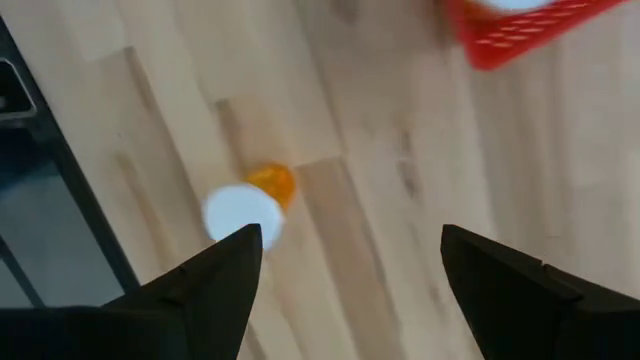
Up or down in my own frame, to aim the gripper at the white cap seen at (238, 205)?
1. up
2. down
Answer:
2
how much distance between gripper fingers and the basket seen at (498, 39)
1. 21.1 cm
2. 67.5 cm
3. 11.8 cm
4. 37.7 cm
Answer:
3
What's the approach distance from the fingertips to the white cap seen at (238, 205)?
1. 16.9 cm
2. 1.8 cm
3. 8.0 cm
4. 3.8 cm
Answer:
3
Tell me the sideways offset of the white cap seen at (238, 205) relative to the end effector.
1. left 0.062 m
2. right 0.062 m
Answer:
1
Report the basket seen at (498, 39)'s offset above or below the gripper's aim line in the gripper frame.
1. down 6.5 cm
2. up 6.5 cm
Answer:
2
